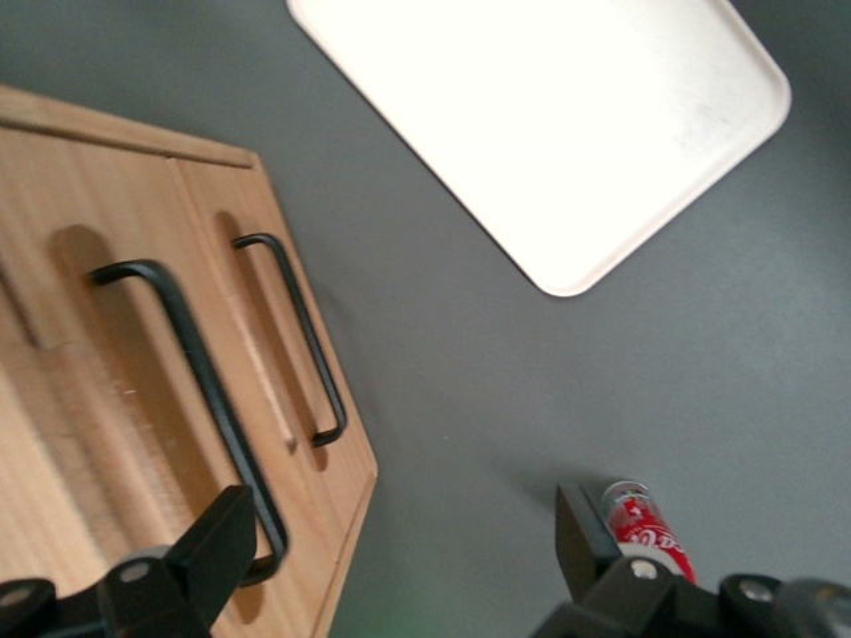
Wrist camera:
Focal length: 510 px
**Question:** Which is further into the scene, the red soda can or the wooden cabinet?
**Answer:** The red soda can.

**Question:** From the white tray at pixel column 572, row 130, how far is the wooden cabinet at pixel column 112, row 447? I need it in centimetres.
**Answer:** 42 cm.

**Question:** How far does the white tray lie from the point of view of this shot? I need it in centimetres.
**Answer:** 46 cm.

